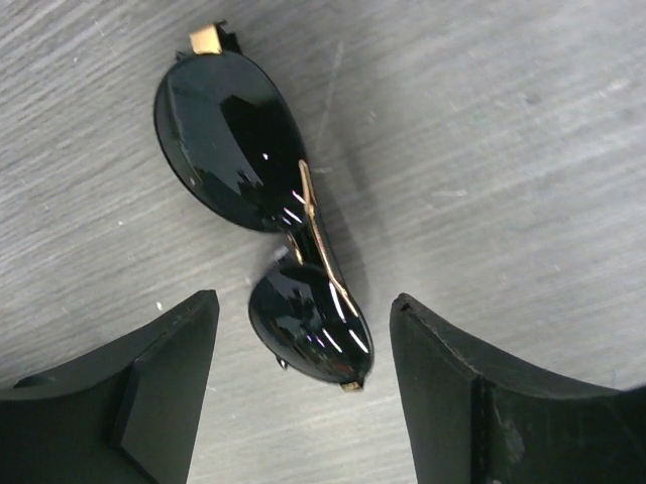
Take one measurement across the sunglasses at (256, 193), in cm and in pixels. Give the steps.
Physical size ≈ 13.4 cm
Opposite edges: (188, 55), (355, 390)
Size in the image = sqrt((355 - 188)^2 + (390 - 55)^2) = 374 px
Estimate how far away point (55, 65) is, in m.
0.148
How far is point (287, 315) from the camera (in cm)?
16.2
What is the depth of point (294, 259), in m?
0.164
